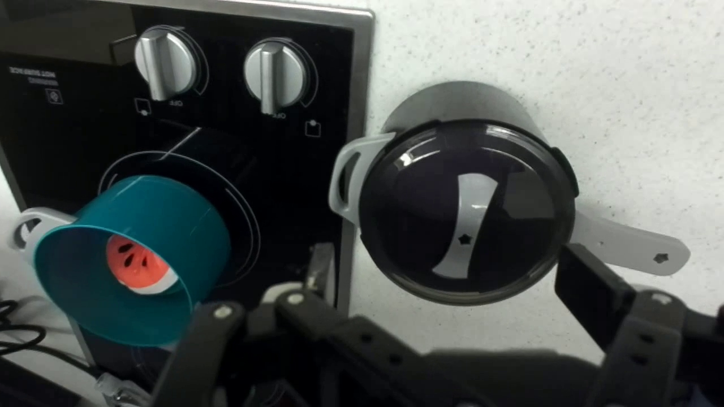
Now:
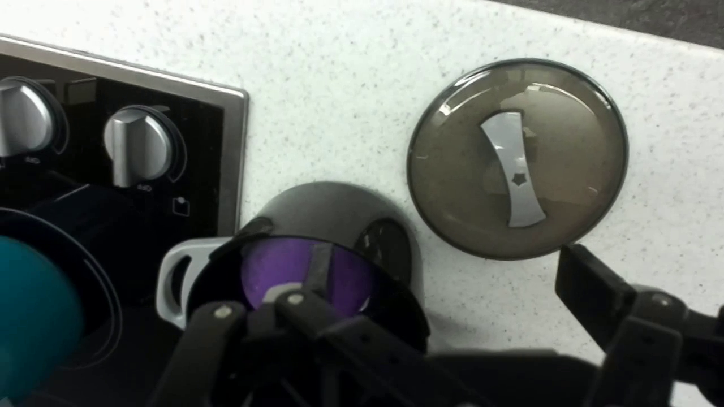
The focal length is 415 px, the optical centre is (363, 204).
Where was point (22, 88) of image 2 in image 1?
[168, 35]
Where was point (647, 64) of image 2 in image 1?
out of view
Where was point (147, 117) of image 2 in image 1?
[284, 48]
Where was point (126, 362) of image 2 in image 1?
[265, 275]
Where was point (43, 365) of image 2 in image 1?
[214, 277]
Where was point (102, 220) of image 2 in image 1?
[241, 150]
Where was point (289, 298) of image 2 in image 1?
on the gripper
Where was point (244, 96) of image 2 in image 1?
[372, 15]
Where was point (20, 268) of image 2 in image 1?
[181, 199]
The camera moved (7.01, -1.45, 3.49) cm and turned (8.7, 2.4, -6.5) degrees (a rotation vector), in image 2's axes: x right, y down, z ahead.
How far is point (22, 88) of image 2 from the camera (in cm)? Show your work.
Same point in image 1: (168, 35)
Lens distortion: small
With the camera's turn undone = (168, 35) rotated by (-8.7, -2.4, 6.5) degrees = (174, 81)
Shift in x = 174 − 22 = 152 px
Pixels from centre = 174 − 363 = -189 px
Depth = (focal length × move right − pixels from centre × move ahead) / shift = (415 × 7.01 − (-189) × 3.49) / 152 = (2909.15 − (-659.61)) / 152 = 3568.76 / 152 = 23.5 cm
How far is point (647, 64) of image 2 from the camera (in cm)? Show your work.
Same point in image 1: out of view, so can't triangulate
Depth ≈ 19.8 cm
